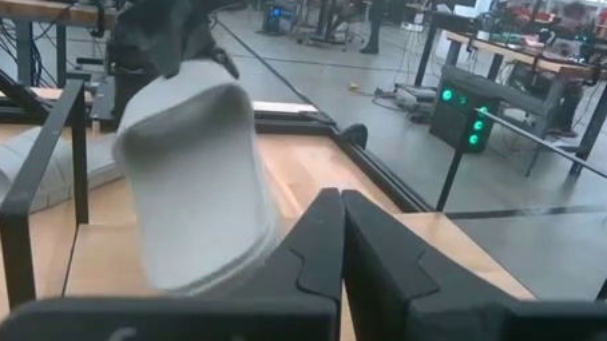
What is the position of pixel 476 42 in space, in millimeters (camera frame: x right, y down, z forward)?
(1290, -959, 3184)

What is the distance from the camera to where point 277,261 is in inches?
2.72

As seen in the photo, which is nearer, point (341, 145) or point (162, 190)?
point (162, 190)

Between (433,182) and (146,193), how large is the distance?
254.8cm

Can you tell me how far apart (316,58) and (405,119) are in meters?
1.316

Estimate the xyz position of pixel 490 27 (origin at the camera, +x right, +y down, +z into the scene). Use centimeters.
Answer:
(147.6, -113.4, 337.2)

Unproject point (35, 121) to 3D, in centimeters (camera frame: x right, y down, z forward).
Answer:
(-40.7, -7.5, 64.0)

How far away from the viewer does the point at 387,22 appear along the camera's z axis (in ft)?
14.701

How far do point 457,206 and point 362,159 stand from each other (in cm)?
189.0

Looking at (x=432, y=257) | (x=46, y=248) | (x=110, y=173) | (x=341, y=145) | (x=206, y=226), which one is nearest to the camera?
(x=432, y=257)

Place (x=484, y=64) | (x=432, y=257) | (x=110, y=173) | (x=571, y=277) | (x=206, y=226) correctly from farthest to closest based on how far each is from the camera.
(x=484, y=64), (x=571, y=277), (x=110, y=173), (x=206, y=226), (x=432, y=257)

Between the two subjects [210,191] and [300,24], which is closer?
[210,191]

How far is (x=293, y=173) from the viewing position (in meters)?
0.652

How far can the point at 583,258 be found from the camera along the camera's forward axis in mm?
2179

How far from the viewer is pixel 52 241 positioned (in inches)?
16.48

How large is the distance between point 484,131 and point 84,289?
3.274 metres

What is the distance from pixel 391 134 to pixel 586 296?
1.707 m

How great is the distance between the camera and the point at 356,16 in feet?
14.768

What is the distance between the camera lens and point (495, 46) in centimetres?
305.0

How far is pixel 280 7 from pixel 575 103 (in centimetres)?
293.0

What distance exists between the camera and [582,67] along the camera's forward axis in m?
2.791

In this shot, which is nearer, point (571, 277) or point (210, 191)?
point (210, 191)

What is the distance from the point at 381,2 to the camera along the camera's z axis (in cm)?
438.6
